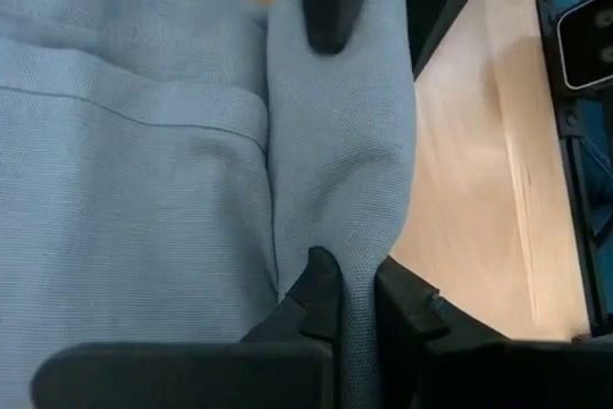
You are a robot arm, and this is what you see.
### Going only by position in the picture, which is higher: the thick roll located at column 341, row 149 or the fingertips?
the thick roll located at column 341, row 149

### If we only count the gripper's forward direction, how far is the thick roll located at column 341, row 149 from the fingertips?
0.8 cm

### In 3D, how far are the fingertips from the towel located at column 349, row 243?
2.1 cm

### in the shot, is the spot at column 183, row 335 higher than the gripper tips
no

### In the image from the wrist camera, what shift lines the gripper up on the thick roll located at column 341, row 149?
0.3 cm to the left, 3.5 cm up

